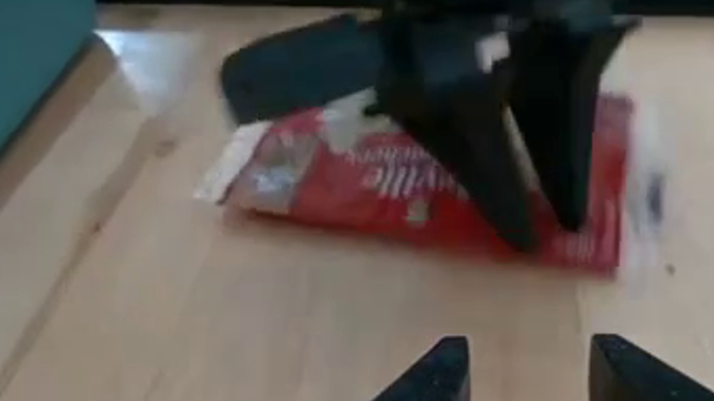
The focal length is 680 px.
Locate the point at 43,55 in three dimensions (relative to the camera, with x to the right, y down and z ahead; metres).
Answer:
(-0.147, -0.068, 0.354)

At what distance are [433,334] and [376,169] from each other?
0.08 meters

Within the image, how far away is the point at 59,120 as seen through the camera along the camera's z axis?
350mm

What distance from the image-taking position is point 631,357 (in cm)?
8.9

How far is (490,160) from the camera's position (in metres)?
0.22

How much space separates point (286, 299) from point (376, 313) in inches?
1.30

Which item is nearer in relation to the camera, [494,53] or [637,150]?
[494,53]

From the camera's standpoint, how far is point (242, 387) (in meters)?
0.22

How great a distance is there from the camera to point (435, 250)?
25.6 centimetres

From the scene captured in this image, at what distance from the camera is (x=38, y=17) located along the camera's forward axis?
34.7 centimetres

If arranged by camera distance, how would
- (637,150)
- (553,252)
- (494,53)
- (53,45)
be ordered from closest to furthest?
(494,53), (553,252), (637,150), (53,45)

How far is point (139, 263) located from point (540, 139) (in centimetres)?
15.6

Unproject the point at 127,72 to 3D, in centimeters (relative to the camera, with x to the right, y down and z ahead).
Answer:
(-11.8, -6.6, 38.4)

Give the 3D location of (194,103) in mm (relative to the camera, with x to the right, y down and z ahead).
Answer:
(-78, -47, 354)

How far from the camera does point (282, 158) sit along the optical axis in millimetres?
299

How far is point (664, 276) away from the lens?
0.23m

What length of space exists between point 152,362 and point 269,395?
0.04 meters

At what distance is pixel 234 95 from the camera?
0.19 meters

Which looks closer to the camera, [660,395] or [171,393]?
[660,395]

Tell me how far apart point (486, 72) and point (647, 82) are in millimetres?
177

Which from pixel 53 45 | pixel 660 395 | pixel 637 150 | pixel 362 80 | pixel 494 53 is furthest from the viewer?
pixel 53 45

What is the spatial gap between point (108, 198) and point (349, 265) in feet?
0.36
